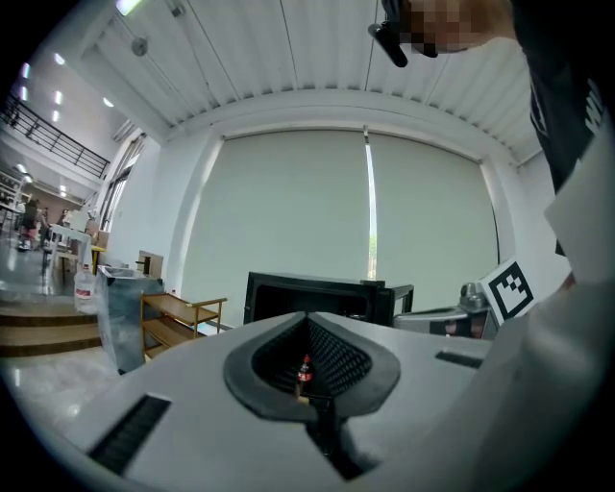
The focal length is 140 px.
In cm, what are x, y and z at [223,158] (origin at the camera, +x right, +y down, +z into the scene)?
(-99.1, -101.5, 144.3)

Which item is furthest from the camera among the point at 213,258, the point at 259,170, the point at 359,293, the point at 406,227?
the point at 259,170

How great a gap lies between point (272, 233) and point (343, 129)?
138.4 centimetres

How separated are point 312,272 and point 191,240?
49.90 inches

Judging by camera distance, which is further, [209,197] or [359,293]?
[209,197]

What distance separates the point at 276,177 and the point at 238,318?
4.310ft

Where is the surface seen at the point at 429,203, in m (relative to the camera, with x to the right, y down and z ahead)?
(1.142, -0.373, 1.092)

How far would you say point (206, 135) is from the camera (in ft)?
4.37

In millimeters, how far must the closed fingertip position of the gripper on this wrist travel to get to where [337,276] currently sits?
1010

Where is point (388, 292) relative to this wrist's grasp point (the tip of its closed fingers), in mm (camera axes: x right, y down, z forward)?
(182, 62, 190)

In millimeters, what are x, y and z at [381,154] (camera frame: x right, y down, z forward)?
(751, -900, 1237)

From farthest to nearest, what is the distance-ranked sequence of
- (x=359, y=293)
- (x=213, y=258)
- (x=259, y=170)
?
(x=259, y=170) → (x=213, y=258) → (x=359, y=293)

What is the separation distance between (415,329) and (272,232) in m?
1.15

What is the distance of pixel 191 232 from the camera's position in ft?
4.22

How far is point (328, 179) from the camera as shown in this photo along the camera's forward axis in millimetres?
1234

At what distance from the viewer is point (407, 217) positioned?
43.03 inches

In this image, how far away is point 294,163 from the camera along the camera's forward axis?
1.30 metres

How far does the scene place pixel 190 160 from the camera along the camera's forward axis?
4.140ft

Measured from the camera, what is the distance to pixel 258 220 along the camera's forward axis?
1.22m

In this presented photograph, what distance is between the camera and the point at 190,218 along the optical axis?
4.173ft

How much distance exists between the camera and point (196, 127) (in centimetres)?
138.0

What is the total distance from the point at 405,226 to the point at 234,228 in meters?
1.49

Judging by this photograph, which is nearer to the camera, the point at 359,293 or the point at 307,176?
the point at 359,293

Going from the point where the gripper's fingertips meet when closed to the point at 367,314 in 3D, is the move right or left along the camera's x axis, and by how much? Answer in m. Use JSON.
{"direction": "right", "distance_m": 0.152}

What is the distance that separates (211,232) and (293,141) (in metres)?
1.26

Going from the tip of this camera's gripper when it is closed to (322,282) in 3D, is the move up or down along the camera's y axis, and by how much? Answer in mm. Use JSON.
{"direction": "down", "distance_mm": 52}

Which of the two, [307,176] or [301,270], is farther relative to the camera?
[307,176]
